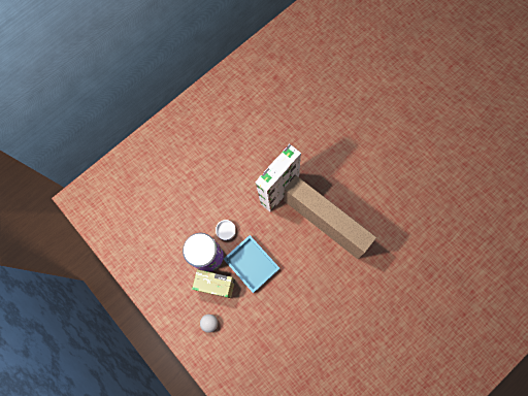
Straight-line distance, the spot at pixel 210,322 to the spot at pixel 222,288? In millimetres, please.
81 mm.

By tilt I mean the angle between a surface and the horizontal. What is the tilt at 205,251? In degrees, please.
0 deg.

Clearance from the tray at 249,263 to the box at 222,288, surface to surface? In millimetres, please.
11 mm.

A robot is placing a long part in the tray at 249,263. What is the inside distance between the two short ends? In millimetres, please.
94 mm.

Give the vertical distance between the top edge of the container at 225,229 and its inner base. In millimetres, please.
15 mm.

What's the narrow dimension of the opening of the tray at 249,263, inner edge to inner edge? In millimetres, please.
72 mm.

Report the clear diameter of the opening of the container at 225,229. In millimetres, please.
44 mm.

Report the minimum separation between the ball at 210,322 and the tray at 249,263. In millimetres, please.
97 mm.

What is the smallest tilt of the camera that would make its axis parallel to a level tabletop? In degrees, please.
75 deg.

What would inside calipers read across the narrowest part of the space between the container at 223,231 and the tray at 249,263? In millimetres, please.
25 mm.

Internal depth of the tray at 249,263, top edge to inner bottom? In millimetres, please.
16 mm.

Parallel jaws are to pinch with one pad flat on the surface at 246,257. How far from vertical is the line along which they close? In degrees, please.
0 deg.

